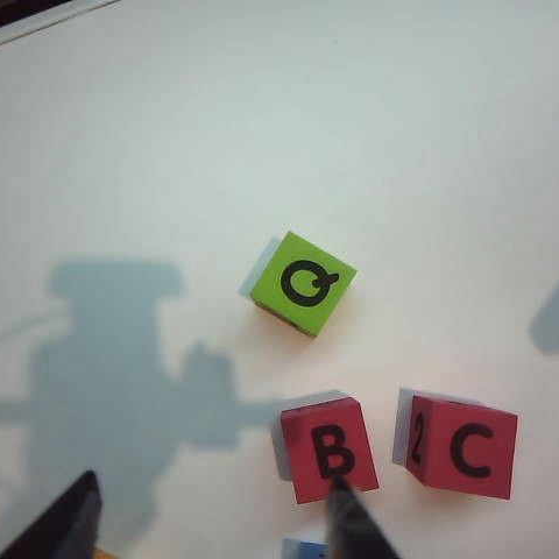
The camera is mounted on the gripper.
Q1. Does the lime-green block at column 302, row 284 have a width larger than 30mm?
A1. Yes

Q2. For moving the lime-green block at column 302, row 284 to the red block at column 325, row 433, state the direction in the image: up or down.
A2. Down

